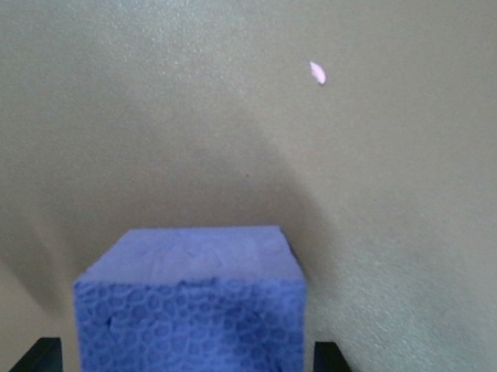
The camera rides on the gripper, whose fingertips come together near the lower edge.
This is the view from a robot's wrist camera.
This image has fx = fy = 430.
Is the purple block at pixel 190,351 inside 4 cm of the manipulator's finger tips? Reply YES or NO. NO
